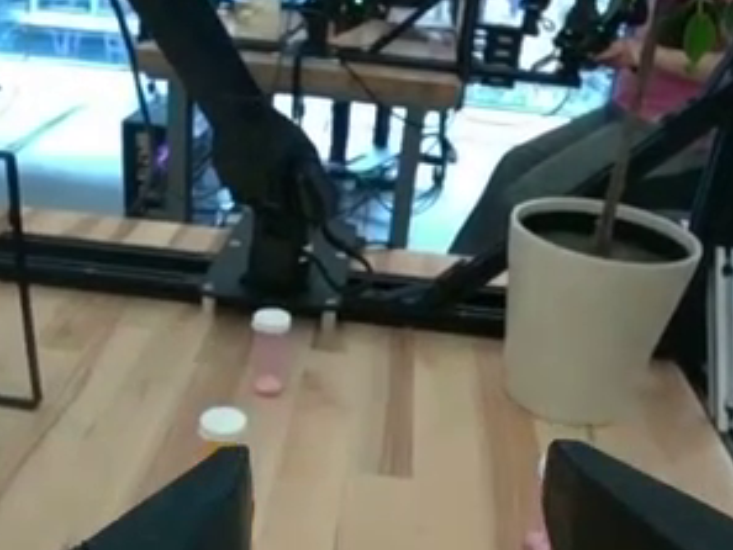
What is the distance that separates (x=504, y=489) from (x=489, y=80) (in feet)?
6.091

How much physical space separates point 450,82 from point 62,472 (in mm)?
1689

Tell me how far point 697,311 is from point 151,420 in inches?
17.88

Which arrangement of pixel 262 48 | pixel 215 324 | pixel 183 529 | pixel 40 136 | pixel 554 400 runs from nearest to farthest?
pixel 183 529
pixel 554 400
pixel 215 324
pixel 262 48
pixel 40 136

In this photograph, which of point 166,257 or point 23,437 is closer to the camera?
point 23,437

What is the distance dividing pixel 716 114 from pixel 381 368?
0.327 m

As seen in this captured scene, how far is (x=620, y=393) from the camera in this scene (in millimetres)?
597

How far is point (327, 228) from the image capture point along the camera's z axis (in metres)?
0.732

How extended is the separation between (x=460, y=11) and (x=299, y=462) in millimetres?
1981

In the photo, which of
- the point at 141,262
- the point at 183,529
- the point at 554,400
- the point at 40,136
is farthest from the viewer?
the point at 40,136

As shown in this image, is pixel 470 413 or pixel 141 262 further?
pixel 141 262

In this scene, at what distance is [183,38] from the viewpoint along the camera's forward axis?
556mm

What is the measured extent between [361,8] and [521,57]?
47.6 centimetres

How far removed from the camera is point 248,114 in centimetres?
62.4

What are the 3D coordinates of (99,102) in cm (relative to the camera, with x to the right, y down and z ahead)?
(-141.8, -91.0, 424.2)

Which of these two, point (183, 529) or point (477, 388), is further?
point (477, 388)

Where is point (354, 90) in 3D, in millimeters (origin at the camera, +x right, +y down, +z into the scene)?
(-33, -439, 1954)

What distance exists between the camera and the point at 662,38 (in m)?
0.526

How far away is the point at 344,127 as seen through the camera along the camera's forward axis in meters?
3.458

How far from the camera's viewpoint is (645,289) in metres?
0.546

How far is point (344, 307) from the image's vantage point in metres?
0.712

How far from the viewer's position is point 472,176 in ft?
11.136

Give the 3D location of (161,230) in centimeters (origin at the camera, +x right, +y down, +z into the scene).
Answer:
(-22.3, -4.7, 86.4)
